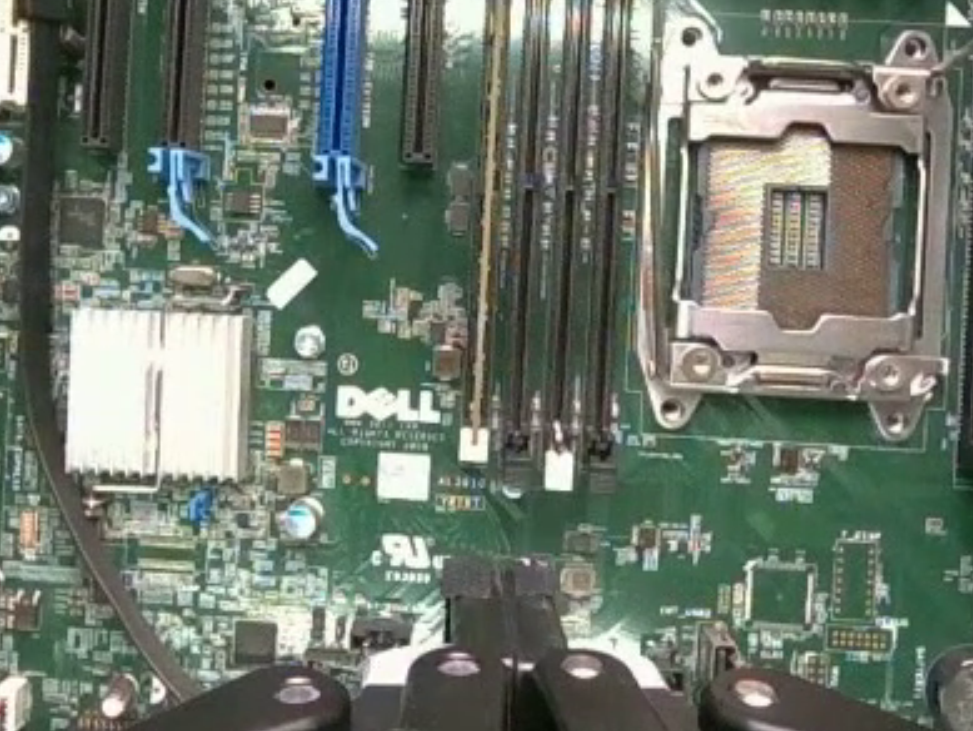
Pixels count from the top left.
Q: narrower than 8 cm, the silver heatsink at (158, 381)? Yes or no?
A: yes
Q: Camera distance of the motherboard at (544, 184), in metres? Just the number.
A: 0.249
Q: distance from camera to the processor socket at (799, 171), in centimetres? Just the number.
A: 24.5
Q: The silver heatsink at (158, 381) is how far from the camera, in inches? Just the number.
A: 9.6
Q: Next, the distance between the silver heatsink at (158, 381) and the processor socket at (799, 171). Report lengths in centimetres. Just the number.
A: 16.8
